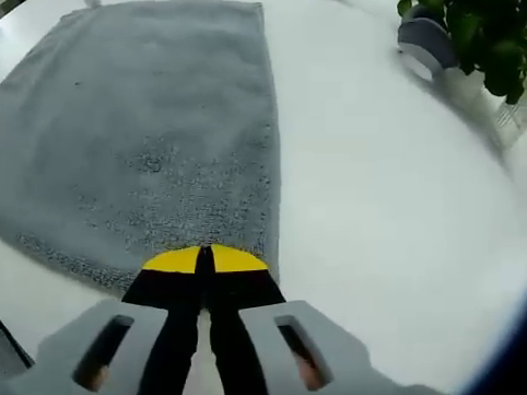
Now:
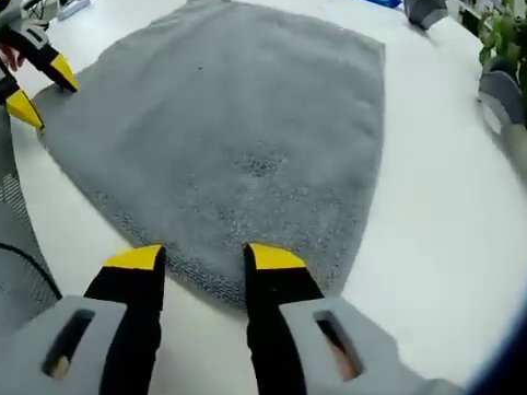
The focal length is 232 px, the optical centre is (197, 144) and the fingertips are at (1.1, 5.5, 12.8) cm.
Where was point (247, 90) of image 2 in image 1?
[128, 88]
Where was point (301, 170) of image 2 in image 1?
[196, 151]
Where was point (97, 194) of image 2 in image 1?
[18, 236]
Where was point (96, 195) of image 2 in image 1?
[17, 237]
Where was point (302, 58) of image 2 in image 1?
[176, 41]
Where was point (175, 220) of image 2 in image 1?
[90, 238]
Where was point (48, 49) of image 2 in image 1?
out of view
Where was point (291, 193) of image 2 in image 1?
[192, 177]
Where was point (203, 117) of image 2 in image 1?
[92, 127]
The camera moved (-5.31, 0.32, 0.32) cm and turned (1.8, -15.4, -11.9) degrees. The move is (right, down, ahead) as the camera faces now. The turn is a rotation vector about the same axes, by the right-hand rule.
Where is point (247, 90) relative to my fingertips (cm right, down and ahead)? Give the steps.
Match in image 1: (128, 88)
Lens distortion: too large to triangulate
Estimated depth ≈ 20.2 cm
Right of the camera ≈ 4.5 cm
Down from the camera ≈ -4.9 cm
Offset = (right, down, depth) − fingertips = (4.5, -4.9, 20.2) − (1.1, 5.5, 12.8) = (3.4, -10.4, 7.4) cm
Between the fingers? no
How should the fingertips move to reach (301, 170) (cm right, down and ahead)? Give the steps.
Match in image 1: (196, 151)
Lens distortion: too large to triangulate
Estimated depth ≈ 15.1 cm
Right of the camera ≈ 7.3 cm
Down from the camera ≈ 1.8 cm
Offset = (right, down, depth) − fingertips = (7.3, 1.8, 15.1) − (1.1, 5.5, 12.8) = (6.2, -3.7, 2.3) cm
Between the fingers? no
